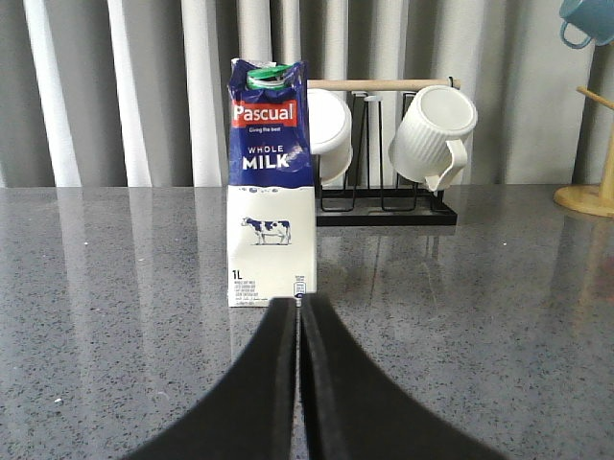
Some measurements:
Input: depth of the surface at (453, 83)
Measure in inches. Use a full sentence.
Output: The surface at (453, 83) appears at a camera distance of 23.7in.
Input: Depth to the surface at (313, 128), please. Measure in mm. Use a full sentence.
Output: The camera is separated from the surface at (313, 128) by 526mm.
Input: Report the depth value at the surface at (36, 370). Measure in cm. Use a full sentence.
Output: The surface at (36, 370) appears at a camera distance of 32.0cm.
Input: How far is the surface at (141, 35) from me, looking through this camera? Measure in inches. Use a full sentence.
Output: The range from the camera to the surface at (141, 35) is 27.1in.
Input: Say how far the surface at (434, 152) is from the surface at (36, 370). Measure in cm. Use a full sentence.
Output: Going straight from the surface at (434, 152) to the surface at (36, 370) covers 43.6cm.
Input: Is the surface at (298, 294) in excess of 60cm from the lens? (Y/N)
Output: N
